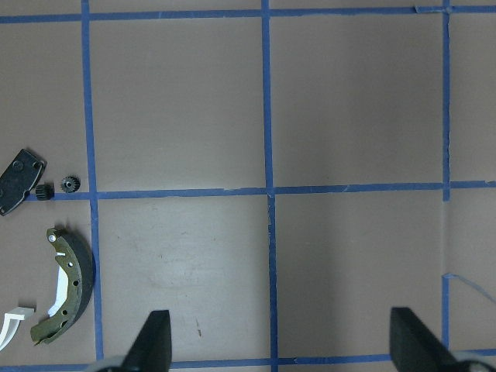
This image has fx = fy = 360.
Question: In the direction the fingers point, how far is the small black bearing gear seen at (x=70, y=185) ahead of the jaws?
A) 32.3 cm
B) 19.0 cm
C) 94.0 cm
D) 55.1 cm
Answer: A

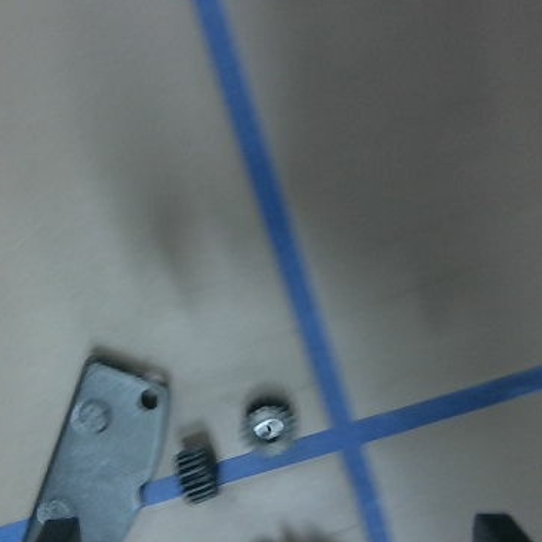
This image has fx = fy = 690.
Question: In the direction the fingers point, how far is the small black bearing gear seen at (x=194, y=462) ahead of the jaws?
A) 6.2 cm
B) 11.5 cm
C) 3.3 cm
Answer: B

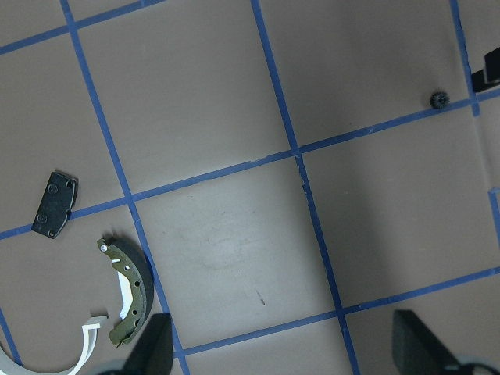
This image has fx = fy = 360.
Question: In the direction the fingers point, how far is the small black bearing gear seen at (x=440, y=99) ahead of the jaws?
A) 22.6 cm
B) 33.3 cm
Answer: B

